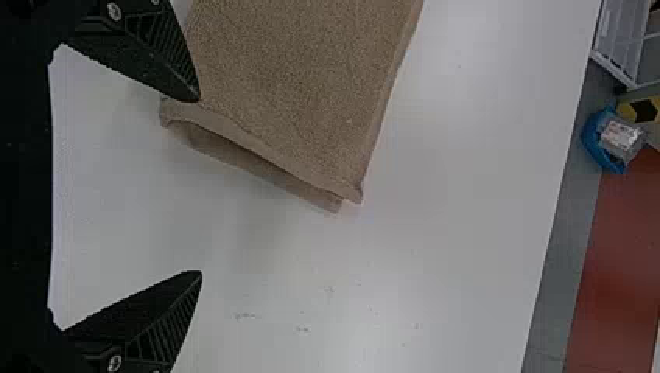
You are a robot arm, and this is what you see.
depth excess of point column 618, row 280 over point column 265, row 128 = 65.6 inches
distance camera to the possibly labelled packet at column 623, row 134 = 66.2 inches
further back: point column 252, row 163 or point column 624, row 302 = Point column 624, row 302
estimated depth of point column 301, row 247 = 10.7 inches
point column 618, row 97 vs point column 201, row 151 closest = Point column 201, row 151
